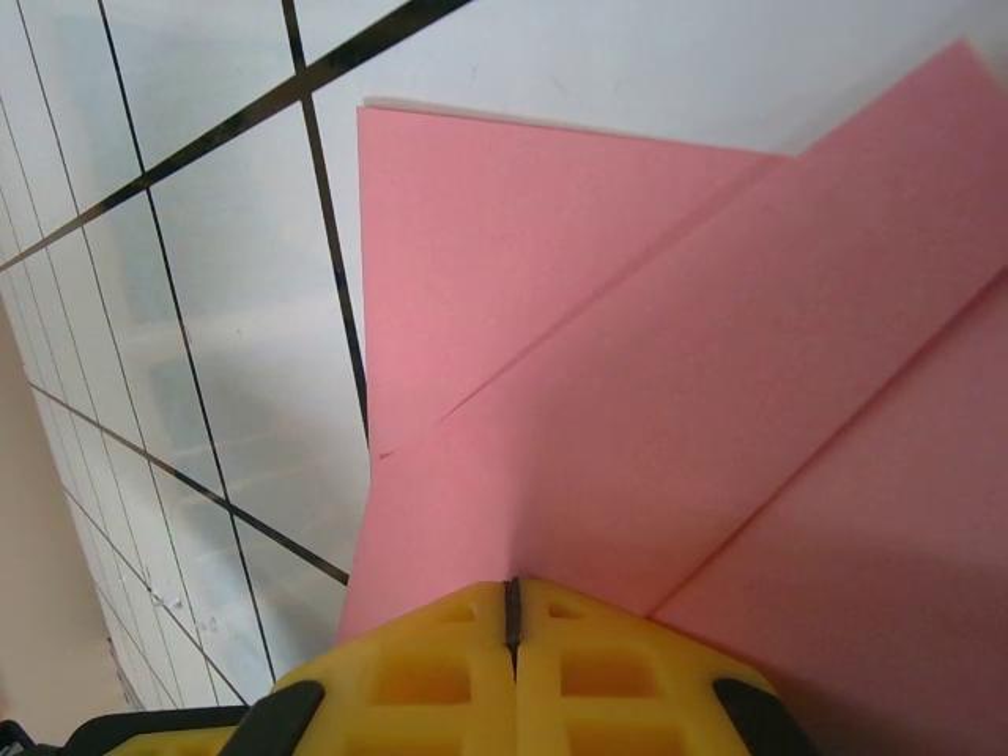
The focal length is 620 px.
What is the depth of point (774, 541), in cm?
6.1
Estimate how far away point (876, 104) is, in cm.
4.6
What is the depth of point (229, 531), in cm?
20.5
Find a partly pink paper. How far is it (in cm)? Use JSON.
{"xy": [610, 457], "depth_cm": 7.4}
